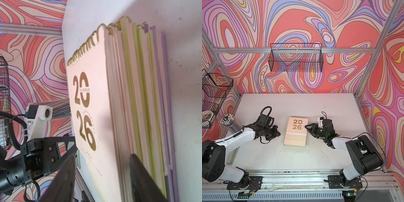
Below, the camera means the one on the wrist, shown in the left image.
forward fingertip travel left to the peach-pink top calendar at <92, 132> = 4.6 centimetres
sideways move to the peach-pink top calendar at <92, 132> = 1.3 centimetres left
